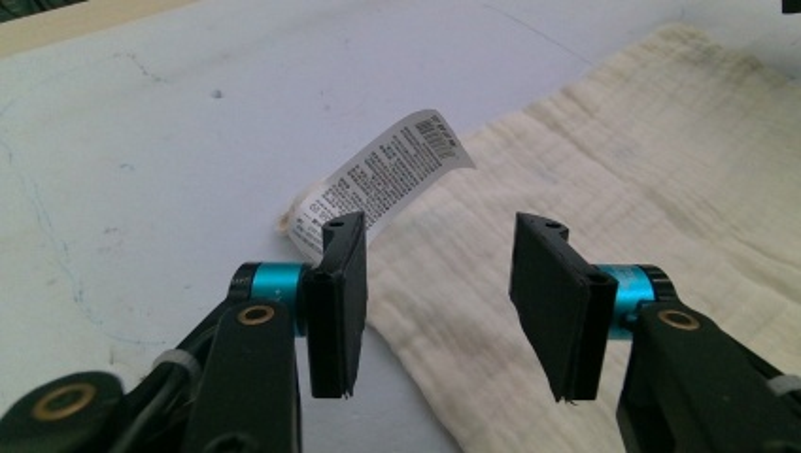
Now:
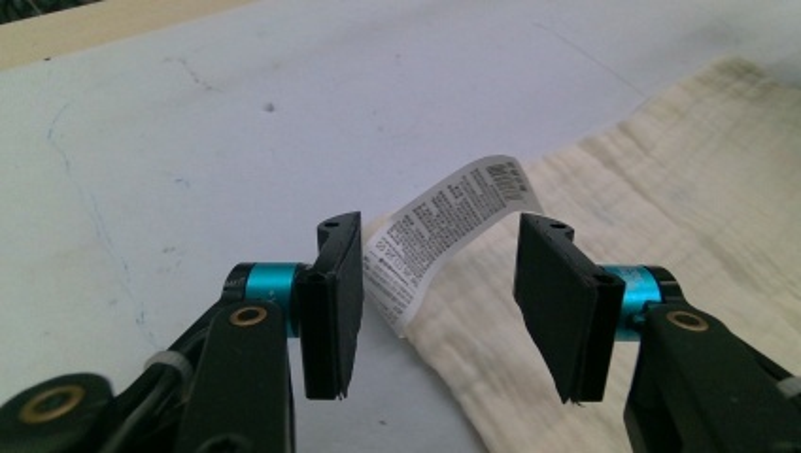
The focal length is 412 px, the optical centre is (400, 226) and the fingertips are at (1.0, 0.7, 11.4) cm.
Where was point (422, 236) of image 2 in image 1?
[359, 200]
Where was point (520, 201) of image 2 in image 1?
[453, 157]
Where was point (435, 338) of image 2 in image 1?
[374, 297]
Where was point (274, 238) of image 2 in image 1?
[219, 215]
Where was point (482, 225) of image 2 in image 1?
[420, 185]
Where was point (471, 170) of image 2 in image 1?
[401, 129]
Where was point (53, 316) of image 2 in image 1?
out of view
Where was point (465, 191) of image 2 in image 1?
[398, 151]
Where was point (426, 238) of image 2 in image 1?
[363, 201]
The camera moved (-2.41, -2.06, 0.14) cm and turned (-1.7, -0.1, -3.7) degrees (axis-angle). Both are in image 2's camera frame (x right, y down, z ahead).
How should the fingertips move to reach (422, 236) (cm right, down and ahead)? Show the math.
Same point in image 1: (359, 200)
Lens distortion: small
Without the rotation = (359, 200) rotated by (1.7, 0.1, 3.7) degrees = (362, 185)
Shift in x = 362 − 422 = -60 px
Pixels from centre = 362 − 400 = -38 px
Depth = (focal length × move right − pixels from centre × move ahead) / shift = (412 × (-2.41) − (-38) × 0.14) / (-60) = (-992.92 − (-5.32)) / (-60) = -987.6 / (-60) = 16.5 cm
Right of the camera = (x − centre x) × depth / focal length = (422 − 400) × 16.5 / 412 = 0.9 cm
Down from the camera = (y − centre y) × depth / focal length = (236 − 226) × 16.5 / 412 = 0.4 cm
From the fingertips = (right, down, depth) − fingertips = (0.9, 0.4, 16.5) − (1.0, 0.7, 11.4) = (-0.1, -0.3, 5.1) cm
Between the fingers? no
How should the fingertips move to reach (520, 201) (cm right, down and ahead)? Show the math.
Same point in image 1: (453, 157)
Lens distortion: small
Without the rotation = (453, 157) rotated by (1.7, 0.1, 3.7) degrees = (459, 148)
Shift in x = 459 − 520 = -61 px
Pixels from centre = 459 − 400 = 59 px
Depth = (focal length × move right − pixels from centre × move ahead) / shift = (412 × (-2.41) − 59 × 0.14) / (-61) = (-992.92 − 8.26) / (-61) = -1001.18 / (-61) = 16.4 cm
Right of the camera = (x − centre x) × depth / focal length = (520 − 400) × 16.4 / 412 = 4.8 cm
Down from the camera = (y − centre y) × depth / focal length = (201 − 226) × 16.4 / 412 = -1.0 cm
From the fingertips = (right, down, depth) − fingertips = (4.8, -1.0, 16.4) − (1.0, 0.7, 11.4) = (3.8, -1.7, 5.0) cm
Between the fingers? no
